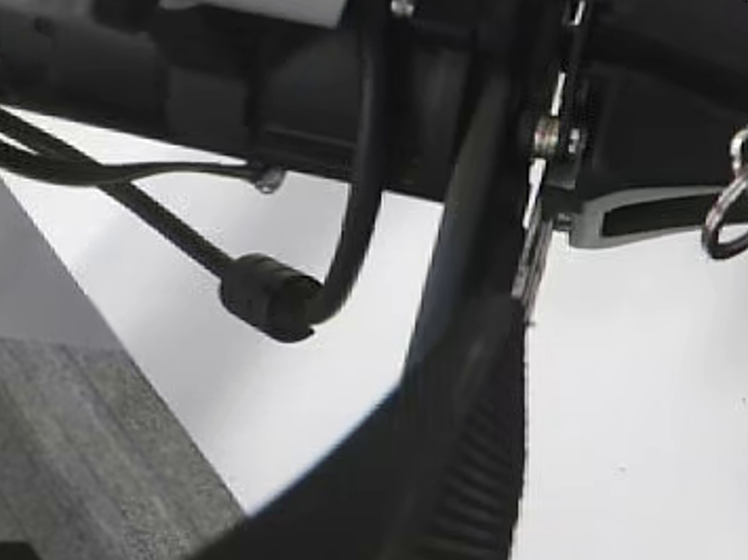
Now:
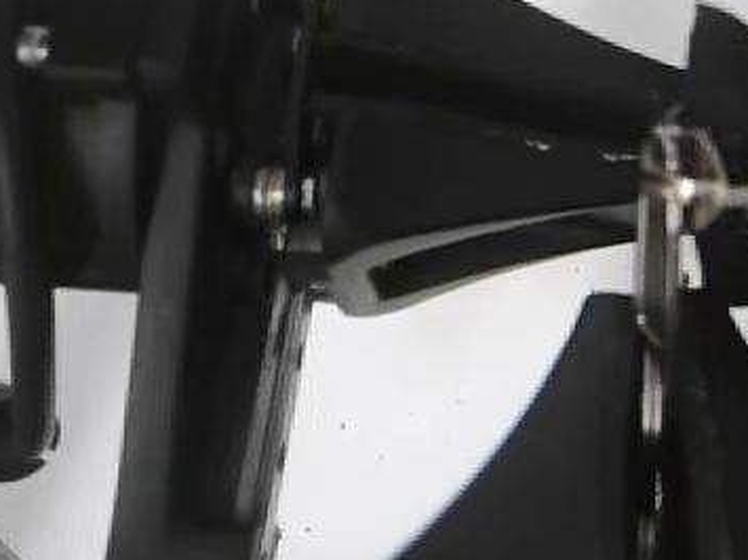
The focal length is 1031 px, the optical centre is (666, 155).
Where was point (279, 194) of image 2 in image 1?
[554, 138]
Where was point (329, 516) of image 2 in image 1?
hidden
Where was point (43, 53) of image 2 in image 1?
[410, 9]
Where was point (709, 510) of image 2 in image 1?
on the gripper
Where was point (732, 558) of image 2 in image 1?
on the gripper
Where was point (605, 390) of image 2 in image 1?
on the gripper
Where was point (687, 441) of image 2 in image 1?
on the gripper
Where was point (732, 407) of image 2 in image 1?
on the gripper
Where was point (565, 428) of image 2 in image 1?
on the gripper
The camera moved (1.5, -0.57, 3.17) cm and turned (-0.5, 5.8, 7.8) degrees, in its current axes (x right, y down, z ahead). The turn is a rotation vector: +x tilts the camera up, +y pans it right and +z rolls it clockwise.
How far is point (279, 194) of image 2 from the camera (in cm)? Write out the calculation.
Same point in image 1: (554, 138)
Lens distortion: small
With the camera's turn undone = (554, 138) rotated by (0.5, -5.8, -7.8) degrees = (445, 151)
Parallax in x = 445 - 279 = 166 px
Pixels from centre = 445 - 666 = -221 px
Depth = (focal length * move right - pixels from centre * move ahead) / parallax = (1031 * 1.5 - (-221) * 3.17) / 166 = (1546.5 - (-700.57)) / 166 = 2247.07 / 166 = 13.5 cm
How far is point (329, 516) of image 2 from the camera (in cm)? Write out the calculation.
Same point in image 1: hidden, so can't triangulate
Estimated depth ≈ 34.0 cm
